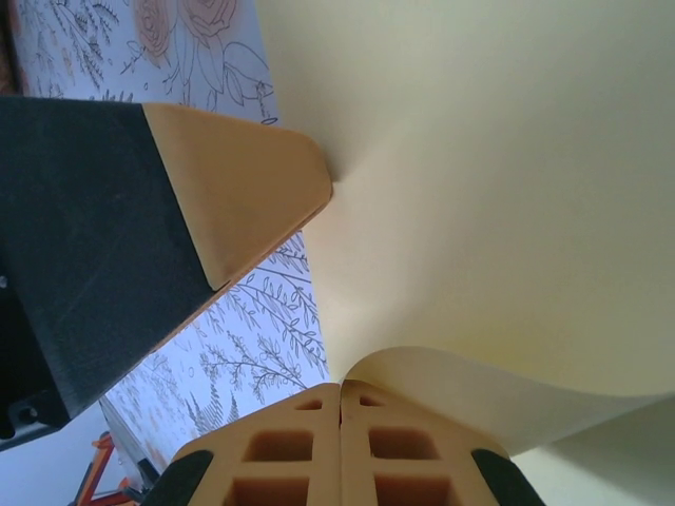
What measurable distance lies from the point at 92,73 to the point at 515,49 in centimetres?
21.4

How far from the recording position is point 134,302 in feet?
0.235

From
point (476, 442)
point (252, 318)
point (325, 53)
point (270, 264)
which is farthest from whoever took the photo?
point (252, 318)

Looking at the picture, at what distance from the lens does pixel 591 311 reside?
6.9cm

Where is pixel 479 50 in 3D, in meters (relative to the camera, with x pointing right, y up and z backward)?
(0.024, 0.034, -0.069)

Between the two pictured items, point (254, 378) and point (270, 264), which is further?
point (254, 378)

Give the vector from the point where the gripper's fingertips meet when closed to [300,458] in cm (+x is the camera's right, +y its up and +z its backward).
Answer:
(-0.7, -0.2, 2.0)

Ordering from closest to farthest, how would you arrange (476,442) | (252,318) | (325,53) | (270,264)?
(476,442) → (325,53) → (270,264) → (252,318)

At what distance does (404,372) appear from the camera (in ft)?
0.313

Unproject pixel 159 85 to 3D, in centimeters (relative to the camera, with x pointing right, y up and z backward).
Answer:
(-6.8, 6.3, -15.7)

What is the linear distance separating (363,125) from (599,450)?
0.079 metres

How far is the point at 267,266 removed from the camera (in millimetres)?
141

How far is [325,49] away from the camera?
9.3 cm

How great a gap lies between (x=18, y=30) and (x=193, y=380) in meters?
0.264

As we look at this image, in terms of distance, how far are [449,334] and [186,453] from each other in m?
0.057

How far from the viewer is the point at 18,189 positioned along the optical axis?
0.218 ft

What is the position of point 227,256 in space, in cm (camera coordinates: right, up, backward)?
(-2.0, -0.1, -7.6)

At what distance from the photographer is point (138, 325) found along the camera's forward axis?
0.237 feet

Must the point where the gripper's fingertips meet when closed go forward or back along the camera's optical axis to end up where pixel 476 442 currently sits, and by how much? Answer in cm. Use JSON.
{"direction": "back", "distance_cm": 2.7}

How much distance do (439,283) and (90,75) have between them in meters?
0.213

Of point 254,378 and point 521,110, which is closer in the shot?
point 521,110

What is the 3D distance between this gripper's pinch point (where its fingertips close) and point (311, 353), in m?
0.046

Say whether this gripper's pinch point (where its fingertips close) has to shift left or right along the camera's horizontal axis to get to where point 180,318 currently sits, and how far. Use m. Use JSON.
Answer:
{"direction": "left", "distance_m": 0.029}

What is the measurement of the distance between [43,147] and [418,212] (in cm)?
7.0

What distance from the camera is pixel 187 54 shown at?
0.445ft

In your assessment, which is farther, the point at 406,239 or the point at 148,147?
the point at 406,239

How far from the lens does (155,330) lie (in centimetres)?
7.3
